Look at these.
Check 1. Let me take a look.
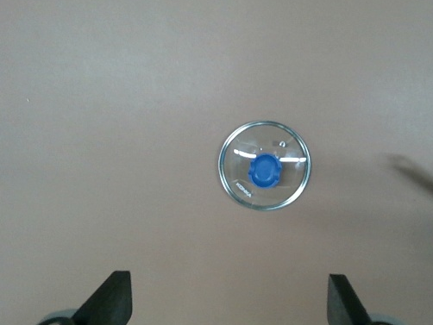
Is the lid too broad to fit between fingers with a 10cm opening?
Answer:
Yes.
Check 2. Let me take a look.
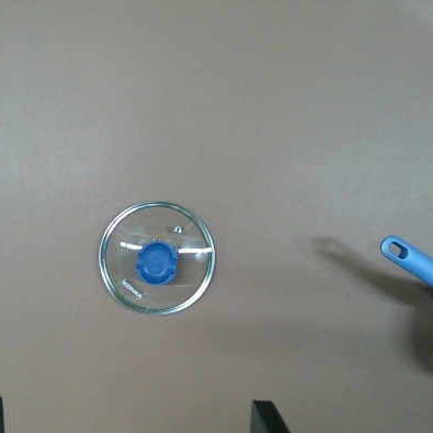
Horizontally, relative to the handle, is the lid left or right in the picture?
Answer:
Left.
